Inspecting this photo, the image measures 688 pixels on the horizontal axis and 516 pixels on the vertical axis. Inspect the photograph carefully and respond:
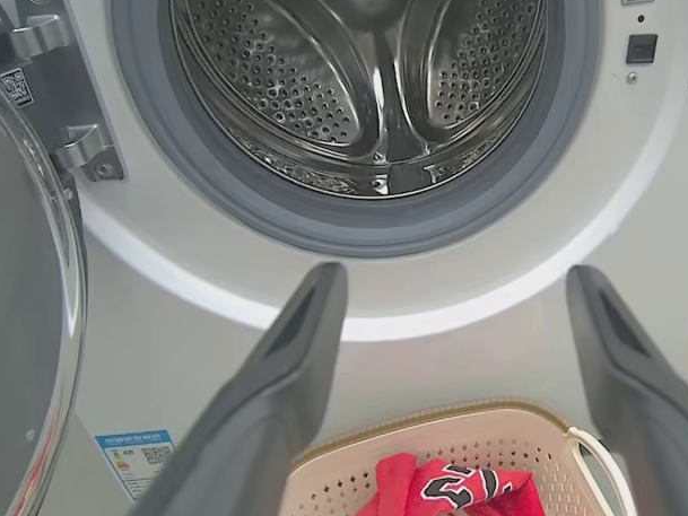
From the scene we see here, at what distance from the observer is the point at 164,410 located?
0.542 m

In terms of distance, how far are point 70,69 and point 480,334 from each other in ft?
1.187

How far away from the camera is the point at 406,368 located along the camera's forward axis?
515 millimetres

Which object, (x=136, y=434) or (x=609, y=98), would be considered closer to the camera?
(x=609, y=98)

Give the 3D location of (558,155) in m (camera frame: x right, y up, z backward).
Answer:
(0.156, 0.075, -0.382)

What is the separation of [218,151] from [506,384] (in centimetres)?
34.1

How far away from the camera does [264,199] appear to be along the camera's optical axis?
0.425m

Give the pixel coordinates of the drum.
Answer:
(366,18)

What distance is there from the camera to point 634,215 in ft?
1.303

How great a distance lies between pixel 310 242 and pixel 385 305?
0.086 metres

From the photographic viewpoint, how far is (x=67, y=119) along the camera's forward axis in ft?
1.277

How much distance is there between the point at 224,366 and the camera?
50.3 centimetres

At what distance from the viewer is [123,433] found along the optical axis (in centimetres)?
56.1

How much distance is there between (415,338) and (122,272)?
0.233 m

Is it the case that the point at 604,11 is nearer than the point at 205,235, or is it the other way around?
the point at 604,11

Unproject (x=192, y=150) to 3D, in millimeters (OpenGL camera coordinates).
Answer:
(-102, 74, -406)

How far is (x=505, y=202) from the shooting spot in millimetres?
412
